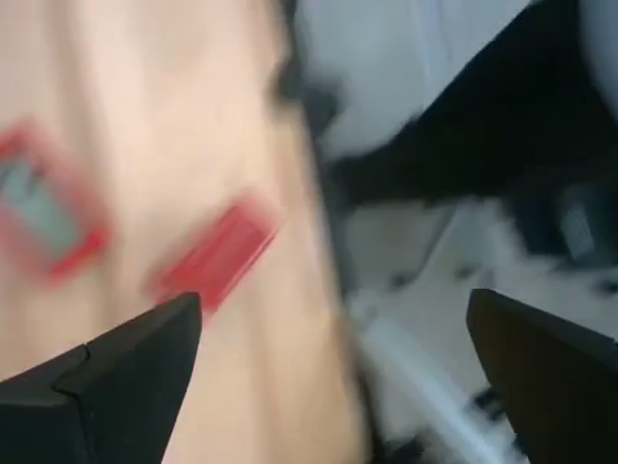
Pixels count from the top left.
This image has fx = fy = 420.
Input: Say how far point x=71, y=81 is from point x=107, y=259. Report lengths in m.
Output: Roughly 0.090m.
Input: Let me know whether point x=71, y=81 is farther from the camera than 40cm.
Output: No
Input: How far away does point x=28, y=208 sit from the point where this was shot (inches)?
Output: I'd say 7.0in.
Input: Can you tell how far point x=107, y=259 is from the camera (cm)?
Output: Point x=107, y=259 sits about 20.2cm away.
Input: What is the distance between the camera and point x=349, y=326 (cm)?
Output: Approximately 28.3cm.
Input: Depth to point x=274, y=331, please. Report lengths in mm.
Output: Estimated at 251mm.
